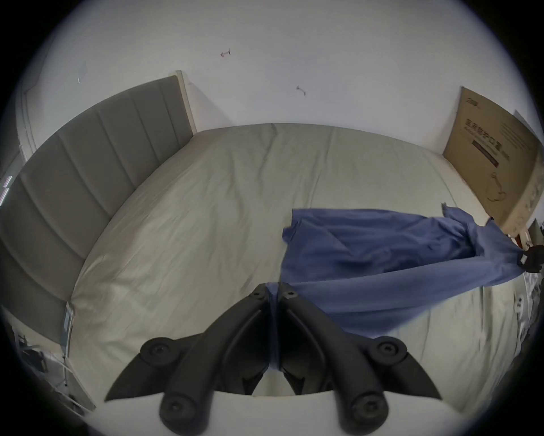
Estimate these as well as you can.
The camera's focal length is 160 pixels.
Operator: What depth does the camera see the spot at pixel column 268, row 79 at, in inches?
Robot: 21.5 inches.
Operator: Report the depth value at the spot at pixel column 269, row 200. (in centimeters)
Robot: 32.8 centimeters.
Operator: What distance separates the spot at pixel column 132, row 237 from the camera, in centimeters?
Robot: 29.0 centimeters.
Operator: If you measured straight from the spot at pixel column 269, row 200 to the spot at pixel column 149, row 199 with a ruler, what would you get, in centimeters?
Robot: 35.0 centimeters.
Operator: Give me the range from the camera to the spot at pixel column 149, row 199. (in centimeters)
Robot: 37.7 centimeters.
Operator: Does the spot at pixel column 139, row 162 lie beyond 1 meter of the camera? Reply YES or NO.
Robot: NO.
